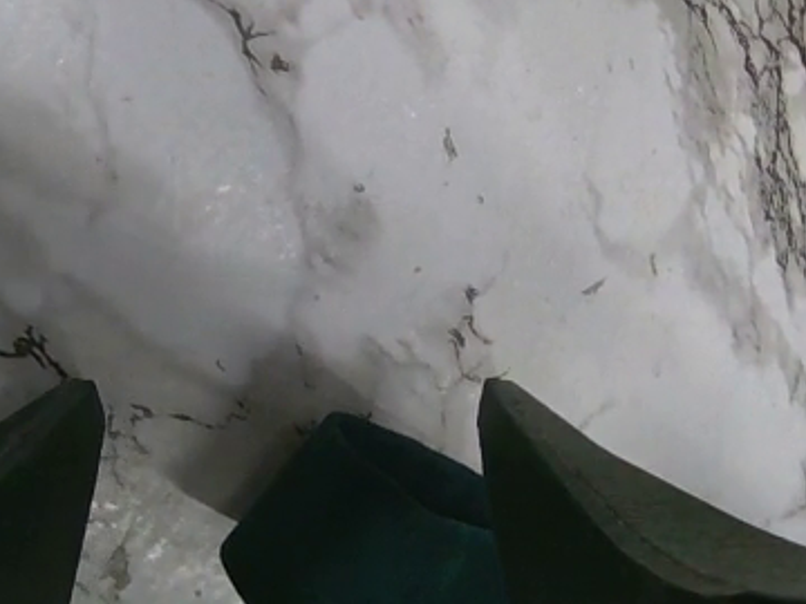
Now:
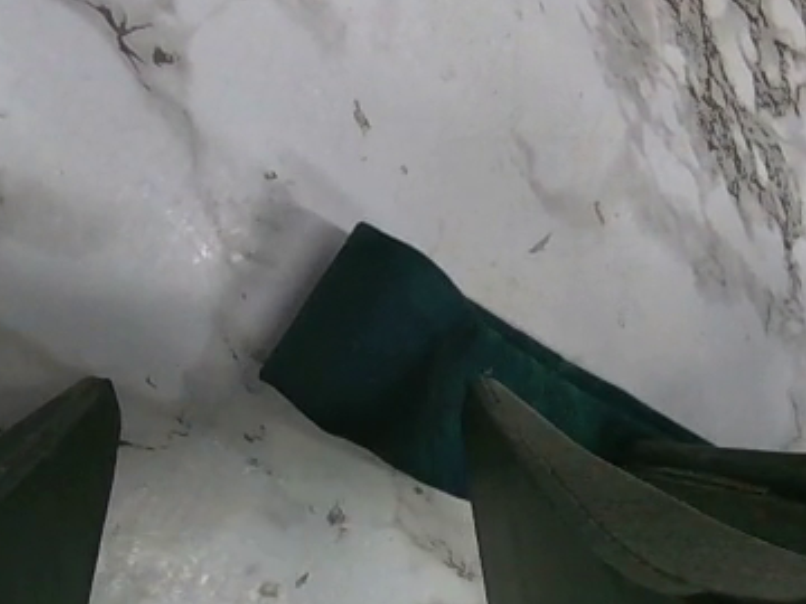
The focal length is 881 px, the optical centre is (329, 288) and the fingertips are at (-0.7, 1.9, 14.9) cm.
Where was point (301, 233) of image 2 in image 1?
[377, 246]
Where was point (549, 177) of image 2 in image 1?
[612, 225]
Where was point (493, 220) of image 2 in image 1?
[554, 258]
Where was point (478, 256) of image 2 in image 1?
[535, 290]
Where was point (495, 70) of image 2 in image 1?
[579, 117]
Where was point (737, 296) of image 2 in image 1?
[769, 362]
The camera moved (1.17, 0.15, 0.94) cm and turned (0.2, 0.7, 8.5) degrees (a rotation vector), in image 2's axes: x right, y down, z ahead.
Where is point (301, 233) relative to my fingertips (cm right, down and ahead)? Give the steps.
Same point in image 1: (377, 246)
Lens distortion: small
Corrected for the turn = (377, 246) rotated by (-0.2, -0.7, -8.5) degrees = (360, 243)
Parallax in x = 360 − 301 = 59 px
Pixels from centre = 360 − 329 = 31 px
Depth = (focal length × move right − pixels from centre × move ahead) / parallax = (881 × 1.17 − 31 × 0.94) / 59 = (1030.77 − 29.14) / 59 = 1001.63 / 59 = 17.0 cm
Right of the camera = (x − centre x) × depth / focal length = (301 − 329) × 17.0 / 881 = -0.5 cm
Down from the camera = (y − centre y) × depth / focal length = (233 − 288) × 17.0 / 881 = -1.1 cm
From the fingertips = (right, down, depth) − fingertips = (-0.5, -1.1, 17.0) − (-0.7, 1.9, 14.9) = (0.2, -3.0, 2.1) cm
Between the fingers? no
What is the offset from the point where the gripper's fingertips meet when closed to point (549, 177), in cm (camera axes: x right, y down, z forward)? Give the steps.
Same point in image 1: (612, 225)
Lens distortion: small
Corrected for the turn = (612, 225) rotated by (-0.2, -0.7, -8.5) degrees = (588, 188)
Parallax in x = 588 − 549 = 39 px
Pixels from centre = 588 − 329 = 259 px
Depth = (focal length × move right − pixels from centre × move ahead) / parallax = (881 × 1.17 − 259 × 0.94) / 39 = (1030.77 − 243.46) / 39 = 787.31 / 39 = 20.2 cm
Right of the camera = (x − centre x) × depth / focal length = (549 − 329) × 20.2 / 881 = 5.0 cm
Down from the camera = (y − centre y) × depth / focal length = (177 − 288) × 20.2 / 881 = -2.5 cm
From the fingertips = (right, down, depth) − fingertips = (5.0, -2.5, 20.2) − (-0.7, 1.9, 14.9) = (5.7, -4.4, 5.3) cm
Between the fingers? no
